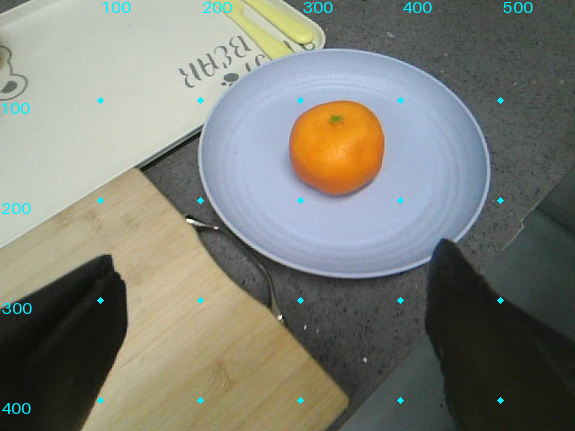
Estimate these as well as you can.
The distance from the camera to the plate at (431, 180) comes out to 358 millimeters.
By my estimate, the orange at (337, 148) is 311 millimeters from the camera.
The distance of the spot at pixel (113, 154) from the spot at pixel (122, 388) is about 193 millimeters.
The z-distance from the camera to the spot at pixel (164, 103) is 409 millimeters.
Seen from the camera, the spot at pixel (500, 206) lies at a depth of 351 millimeters.
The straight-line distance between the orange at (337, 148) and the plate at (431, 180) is 96 millimeters.
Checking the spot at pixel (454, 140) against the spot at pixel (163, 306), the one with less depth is the spot at pixel (163, 306).
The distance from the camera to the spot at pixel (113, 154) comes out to 378 millimeters.
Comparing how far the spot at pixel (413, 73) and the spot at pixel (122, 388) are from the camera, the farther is the spot at pixel (413, 73).
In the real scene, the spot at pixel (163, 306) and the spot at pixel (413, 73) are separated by 283 millimeters, point to point.
